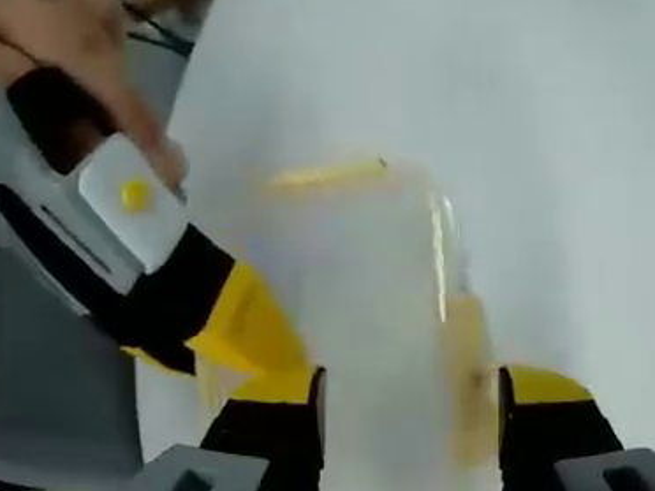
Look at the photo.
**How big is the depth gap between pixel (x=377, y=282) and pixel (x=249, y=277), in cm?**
10.8 cm behind.

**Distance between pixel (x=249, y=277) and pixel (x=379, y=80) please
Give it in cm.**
It's about 19.8 cm.

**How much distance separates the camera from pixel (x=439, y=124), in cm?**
It's 21.9 cm away.

